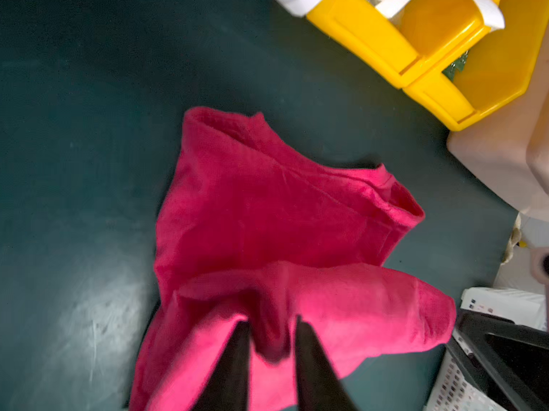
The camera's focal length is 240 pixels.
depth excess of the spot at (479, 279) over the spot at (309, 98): 28.9 cm.
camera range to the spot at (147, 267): 17.4 cm.
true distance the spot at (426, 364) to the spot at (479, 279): 19.6 cm.
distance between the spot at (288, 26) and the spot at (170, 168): 13.5 cm.
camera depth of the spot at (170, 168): 16.7 cm.
